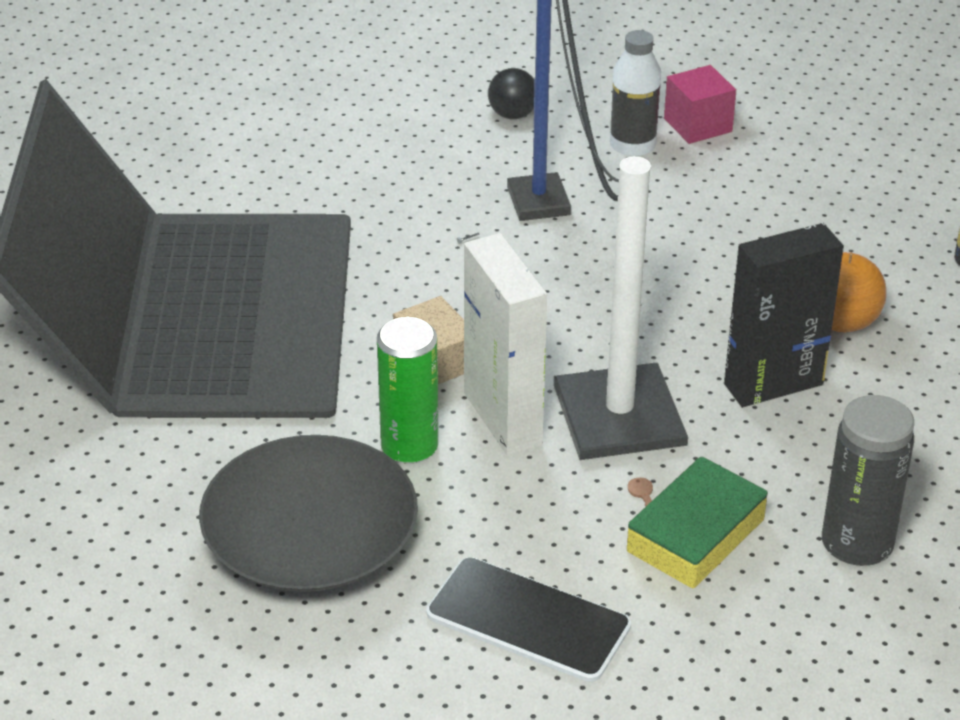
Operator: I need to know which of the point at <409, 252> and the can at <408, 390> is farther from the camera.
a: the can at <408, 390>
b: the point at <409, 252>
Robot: b
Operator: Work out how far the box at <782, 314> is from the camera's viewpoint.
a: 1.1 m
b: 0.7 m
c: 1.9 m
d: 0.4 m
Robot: c
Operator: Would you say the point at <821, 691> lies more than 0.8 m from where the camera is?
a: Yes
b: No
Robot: a
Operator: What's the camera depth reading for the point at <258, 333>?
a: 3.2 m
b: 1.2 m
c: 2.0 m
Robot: c
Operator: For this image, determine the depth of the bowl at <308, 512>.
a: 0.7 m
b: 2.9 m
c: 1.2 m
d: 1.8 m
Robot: d
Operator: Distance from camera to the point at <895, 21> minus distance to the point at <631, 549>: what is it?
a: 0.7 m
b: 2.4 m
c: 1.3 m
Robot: a
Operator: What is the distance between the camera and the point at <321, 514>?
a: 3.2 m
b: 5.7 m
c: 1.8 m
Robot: c
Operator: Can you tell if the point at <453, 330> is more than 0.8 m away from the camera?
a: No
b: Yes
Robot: b
